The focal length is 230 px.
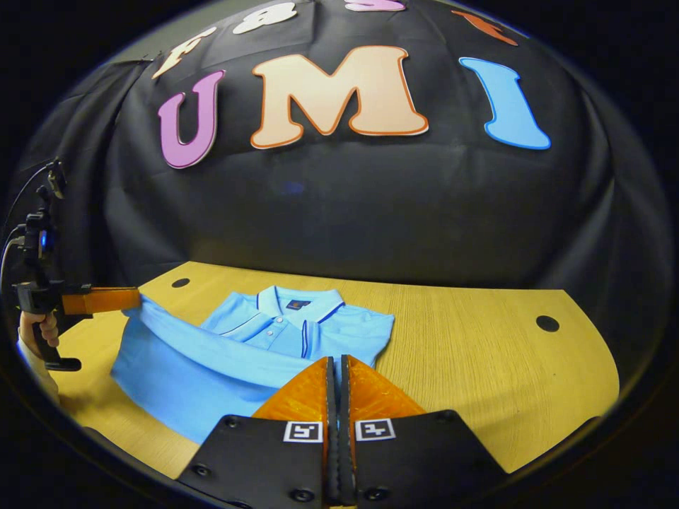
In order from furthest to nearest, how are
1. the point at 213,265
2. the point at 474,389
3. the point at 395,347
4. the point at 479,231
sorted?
1. the point at 213,265
2. the point at 479,231
3. the point at 395,347
4. the point at 474,389

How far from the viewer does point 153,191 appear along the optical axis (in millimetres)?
504

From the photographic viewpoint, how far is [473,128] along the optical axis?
12.65 inches

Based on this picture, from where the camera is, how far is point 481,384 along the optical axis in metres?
0.20

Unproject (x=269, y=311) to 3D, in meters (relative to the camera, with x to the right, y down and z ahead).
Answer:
(-0.128, 0.118, 0.391)

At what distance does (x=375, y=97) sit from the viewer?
0.34m

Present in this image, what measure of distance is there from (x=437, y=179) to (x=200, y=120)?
1.883 feet

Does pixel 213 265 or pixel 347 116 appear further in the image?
pixel 213 265

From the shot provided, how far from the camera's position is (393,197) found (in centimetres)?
41.5

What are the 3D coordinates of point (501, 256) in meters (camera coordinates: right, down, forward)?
(0.354, 0.001, 0.403)

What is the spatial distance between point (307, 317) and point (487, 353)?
0.30 m

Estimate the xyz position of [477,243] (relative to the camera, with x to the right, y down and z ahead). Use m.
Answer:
(0.285, -0.028, 0.408)

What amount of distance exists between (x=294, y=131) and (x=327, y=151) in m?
0.09

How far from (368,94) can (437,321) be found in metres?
0.50

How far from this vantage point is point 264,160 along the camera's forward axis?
430 millimetres

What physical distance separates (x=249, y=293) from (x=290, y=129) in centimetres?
41.0

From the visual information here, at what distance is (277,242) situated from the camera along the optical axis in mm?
513

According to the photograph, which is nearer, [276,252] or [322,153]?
[322,153]

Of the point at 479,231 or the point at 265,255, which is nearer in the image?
the point at 479,231

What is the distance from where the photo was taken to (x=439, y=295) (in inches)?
16.58

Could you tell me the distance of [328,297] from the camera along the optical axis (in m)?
0.43

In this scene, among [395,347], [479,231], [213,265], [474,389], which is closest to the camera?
[474,389]

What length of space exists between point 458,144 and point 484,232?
8.19 inches
